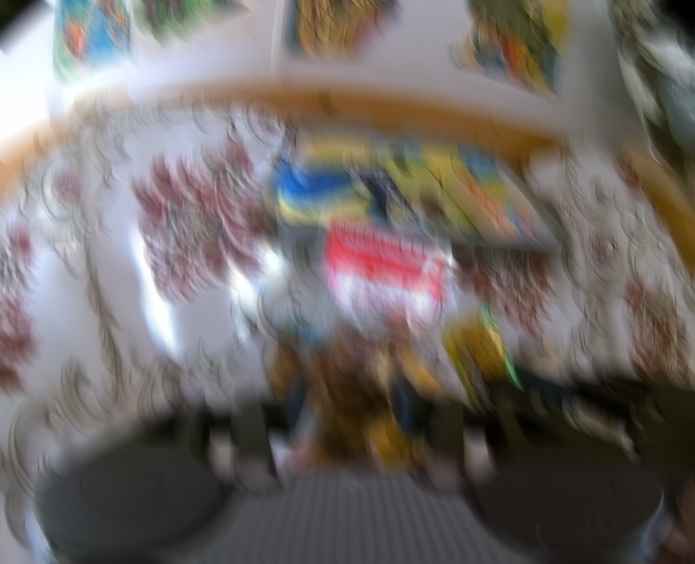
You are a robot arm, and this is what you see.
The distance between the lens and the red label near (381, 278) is 5.1 in.
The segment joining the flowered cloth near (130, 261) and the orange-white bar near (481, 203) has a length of 15.0 in.
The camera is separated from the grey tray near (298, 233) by 12.0 in.
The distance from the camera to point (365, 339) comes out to 5.0 in.
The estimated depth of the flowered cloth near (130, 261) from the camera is 9.0 in.
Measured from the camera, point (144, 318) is 8.5 in away.
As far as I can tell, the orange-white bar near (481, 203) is 14.1 in from the camera.
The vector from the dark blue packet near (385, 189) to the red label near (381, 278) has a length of 11.2 in.
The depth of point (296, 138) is 16.9 in.
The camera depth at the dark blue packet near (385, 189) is 15.0 in.
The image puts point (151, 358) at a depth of 7.9 in.
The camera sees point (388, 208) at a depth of 14.0 in.
